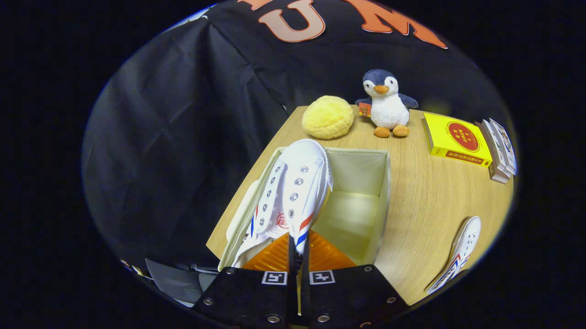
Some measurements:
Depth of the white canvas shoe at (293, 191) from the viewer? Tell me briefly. About 5.8 inches from the camera.
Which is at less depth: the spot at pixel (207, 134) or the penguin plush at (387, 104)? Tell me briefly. The penguin plush at (387, 104) is the nearer one.
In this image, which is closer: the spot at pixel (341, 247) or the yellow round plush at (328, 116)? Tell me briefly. Going with the spot at pixel (341, 247).
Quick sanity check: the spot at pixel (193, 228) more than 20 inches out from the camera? Yep
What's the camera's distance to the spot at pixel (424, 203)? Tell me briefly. Approximately 9.3 inches.
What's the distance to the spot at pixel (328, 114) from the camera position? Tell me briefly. About 14.8 inches from the camera.
